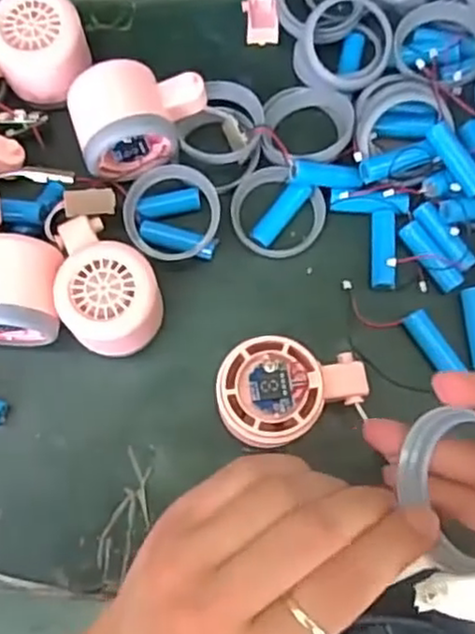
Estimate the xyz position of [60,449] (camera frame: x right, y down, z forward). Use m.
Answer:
(-0.108, 0.080, 0.409)

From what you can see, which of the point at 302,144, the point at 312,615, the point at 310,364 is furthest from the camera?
the point at 302,144

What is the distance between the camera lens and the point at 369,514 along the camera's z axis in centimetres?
24.8

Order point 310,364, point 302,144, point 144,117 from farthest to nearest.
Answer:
point 302,144 → point 144,117 → point 310,364

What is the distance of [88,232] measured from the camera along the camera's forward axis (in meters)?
0.410

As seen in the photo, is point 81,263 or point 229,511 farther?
point 81,263

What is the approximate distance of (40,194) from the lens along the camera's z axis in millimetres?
431

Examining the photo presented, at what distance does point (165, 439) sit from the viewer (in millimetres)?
411

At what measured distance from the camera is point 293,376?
1.234ft

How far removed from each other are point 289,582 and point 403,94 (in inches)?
12.49

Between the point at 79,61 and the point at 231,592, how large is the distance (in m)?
0.343

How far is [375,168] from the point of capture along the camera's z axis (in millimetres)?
429

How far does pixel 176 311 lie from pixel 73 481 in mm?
121

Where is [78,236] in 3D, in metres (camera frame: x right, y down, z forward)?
(-0.096, -0.049, 0.409)

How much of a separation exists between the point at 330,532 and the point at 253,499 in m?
0.032

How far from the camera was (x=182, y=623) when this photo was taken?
0.778 ft

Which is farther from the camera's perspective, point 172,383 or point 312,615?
point 172,383

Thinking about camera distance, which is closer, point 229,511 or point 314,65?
point 229,511

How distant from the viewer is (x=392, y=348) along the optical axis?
431mm

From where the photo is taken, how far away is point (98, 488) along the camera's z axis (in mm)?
404

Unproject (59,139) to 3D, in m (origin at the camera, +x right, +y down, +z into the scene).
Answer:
(-0.121, -0.120, 0.464)

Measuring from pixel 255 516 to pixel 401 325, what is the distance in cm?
21.5

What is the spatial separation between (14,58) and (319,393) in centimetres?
27.7
